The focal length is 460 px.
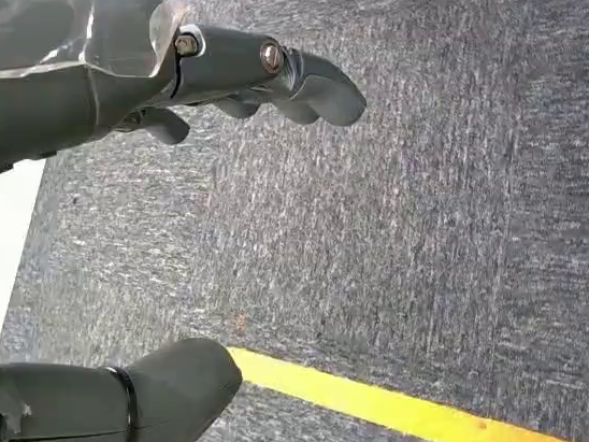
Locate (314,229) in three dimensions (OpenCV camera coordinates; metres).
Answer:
(0.027, 0.013, 0.691)

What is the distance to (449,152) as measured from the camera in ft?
2.04

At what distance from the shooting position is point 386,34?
70.8 cm

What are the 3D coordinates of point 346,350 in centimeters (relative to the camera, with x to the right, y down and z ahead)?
(6.8, 17.4, 62.7)

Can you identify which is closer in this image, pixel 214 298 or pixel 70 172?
pixel 214 298

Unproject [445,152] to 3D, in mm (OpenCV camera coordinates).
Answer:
(194, -89, 624)

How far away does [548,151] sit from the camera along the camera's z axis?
564 millimetres

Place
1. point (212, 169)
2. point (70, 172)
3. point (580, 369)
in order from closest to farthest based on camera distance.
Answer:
point (580, 369), point (212, 169), point (70, 172)

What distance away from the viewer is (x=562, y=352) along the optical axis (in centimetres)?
51.2

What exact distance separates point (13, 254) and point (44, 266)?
13.6cm

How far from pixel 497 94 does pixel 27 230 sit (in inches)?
40.67

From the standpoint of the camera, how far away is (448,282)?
0.58m

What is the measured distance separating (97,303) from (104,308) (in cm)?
2.5

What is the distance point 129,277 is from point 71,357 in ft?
0.72

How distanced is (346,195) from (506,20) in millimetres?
301

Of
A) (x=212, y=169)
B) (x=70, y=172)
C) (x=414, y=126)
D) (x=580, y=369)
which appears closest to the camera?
(x=580, y=369)

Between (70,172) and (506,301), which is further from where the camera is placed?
(70,172)

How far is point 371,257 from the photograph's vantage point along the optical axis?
63.9cm

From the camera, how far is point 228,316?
731mm

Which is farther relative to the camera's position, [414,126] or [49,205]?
[49,205]

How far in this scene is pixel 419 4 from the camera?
0.69 meters

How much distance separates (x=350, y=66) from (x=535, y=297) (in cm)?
41.6

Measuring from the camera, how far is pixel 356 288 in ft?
2.10
